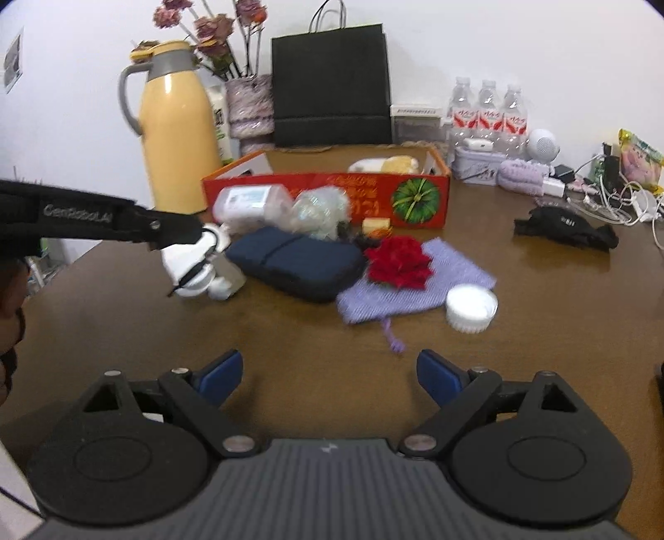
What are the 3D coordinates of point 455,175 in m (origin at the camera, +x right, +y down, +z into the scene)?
(0.246, -0.206, 0.562)

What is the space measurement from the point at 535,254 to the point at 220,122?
0.651 m

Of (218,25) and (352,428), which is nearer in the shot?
(352,428)

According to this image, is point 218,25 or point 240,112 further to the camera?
point 240,112

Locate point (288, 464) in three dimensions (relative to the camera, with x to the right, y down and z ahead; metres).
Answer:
(-0.008, 0.035, 0.050)

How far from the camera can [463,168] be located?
21.28 inches

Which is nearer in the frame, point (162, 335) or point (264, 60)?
point (162, 335)

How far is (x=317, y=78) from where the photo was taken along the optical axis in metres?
0.533

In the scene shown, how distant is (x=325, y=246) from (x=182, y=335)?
5.68 inches

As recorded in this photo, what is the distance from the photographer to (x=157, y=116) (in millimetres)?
376

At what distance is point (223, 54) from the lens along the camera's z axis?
49.6cm

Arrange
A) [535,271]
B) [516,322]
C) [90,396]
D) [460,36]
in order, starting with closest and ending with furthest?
[90,396]
[516,322]
[535,271]
[460,36]

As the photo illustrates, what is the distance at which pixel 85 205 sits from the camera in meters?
0.079

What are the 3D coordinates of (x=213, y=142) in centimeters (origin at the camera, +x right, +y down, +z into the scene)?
(-20.2, -23.2, 46.2)

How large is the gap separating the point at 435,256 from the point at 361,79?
42.8 centimetres

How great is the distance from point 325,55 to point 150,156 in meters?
0.387

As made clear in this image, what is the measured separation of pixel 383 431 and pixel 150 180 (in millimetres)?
511

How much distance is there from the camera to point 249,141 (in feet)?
2.096

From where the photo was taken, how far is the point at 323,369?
7.59 inches

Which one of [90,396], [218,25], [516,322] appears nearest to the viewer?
[90,396]

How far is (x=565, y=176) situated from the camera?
0.535 metres

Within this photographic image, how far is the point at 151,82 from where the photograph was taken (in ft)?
1.184

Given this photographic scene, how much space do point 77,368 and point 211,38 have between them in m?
0.603
